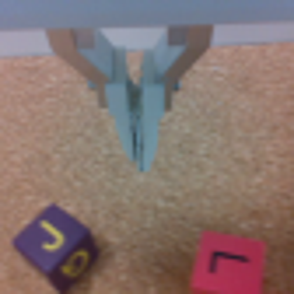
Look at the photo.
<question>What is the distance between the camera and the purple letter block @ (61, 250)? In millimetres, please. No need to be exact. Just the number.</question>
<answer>216</answer>
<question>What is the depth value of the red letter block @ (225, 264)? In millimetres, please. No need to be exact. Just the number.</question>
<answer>201</answer>
